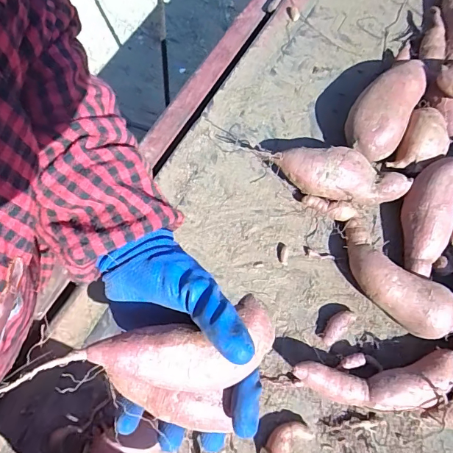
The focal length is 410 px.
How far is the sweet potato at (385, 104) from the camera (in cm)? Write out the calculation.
Opposite edges: (419, 60), (369, 160)
Actual span: about 13.9 cm
Span in pixels = sqrt((419 - 369)^2 + (160 - 60)^2) = 112 px
Distance from the camera = focal length * actual span / span in pixels = 410 * 13.9 / 112 = 50.9 cm
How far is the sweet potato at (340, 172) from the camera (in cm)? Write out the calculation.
Opposite edges: (269, 159), (412, 181)
Actual span: about 17.0 cm
Span in pixels = sqrt((412 - 269)^2 + (181 - 159)^2) = 145 px
Distance from the camera = focal length * actual span / span in pixels = 410 * 17.0 / 145 = 48.1 cm
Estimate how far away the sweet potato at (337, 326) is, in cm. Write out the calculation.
Opposite edges: (350, 311), (322, 344)
Actual span: about 4.7 cm
Span in pixels = sqrt((350 - 322)^2 + (344 - 311)^2) = 43 px
Distance from the camera = focal length * actual span / span in pixels = 410 * 4.7 / 43 = 44.8 cm
